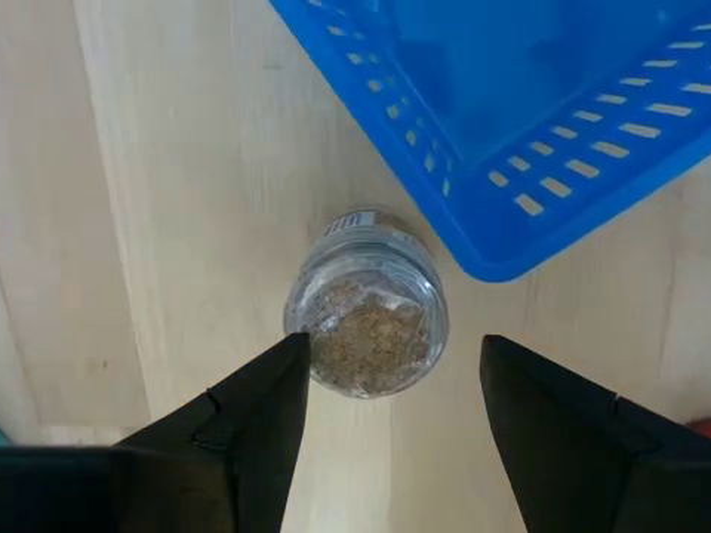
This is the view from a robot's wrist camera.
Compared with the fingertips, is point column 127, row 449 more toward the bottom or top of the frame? Bottom.
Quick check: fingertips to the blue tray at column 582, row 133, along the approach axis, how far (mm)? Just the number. 32
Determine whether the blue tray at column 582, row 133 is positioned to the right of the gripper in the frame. Yes.
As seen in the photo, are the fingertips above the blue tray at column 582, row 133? No.
